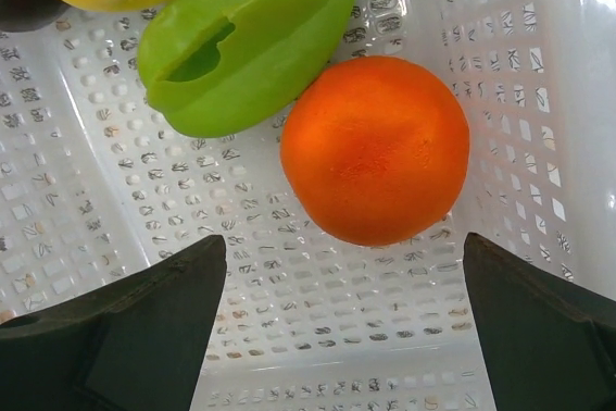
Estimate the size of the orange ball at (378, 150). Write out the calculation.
Physical size ≈ 7.0 cm
Edge pixels: (331, 66), (423, 230)
Size in pixels = sqrt((423 - 331)^2 + (230 - 66)^2) = 188 px
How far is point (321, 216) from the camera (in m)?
0.164
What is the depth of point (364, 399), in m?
0.234
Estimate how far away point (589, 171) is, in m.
0.108
